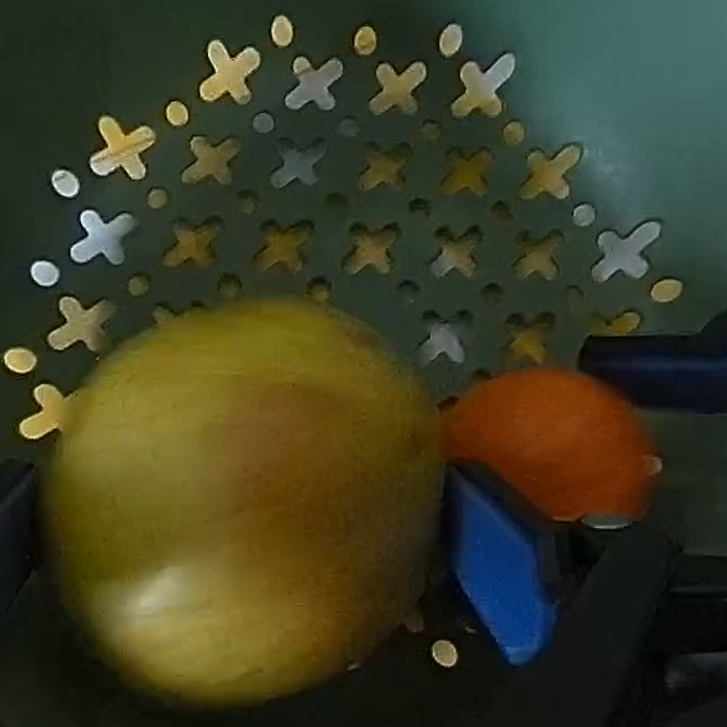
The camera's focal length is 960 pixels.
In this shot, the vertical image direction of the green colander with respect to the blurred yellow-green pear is up.
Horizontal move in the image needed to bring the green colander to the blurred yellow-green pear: right.
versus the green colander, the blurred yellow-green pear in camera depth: closer
